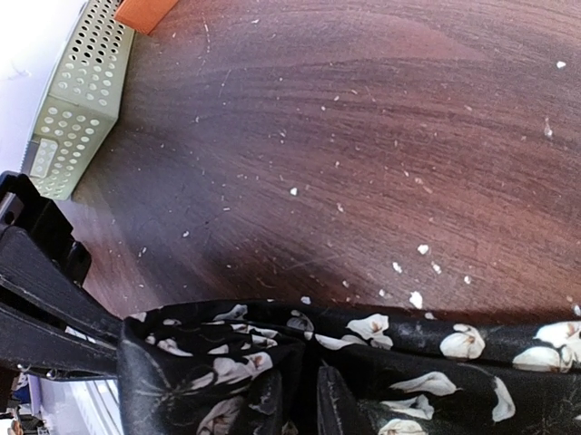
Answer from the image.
please estimate depth for the surface at (392, 116)
10.0 cm.
please estimate depth for the surface at (142, 341)
6.8 cm.
please estimate depth for the surface at (294, 388)
8.6 cm.
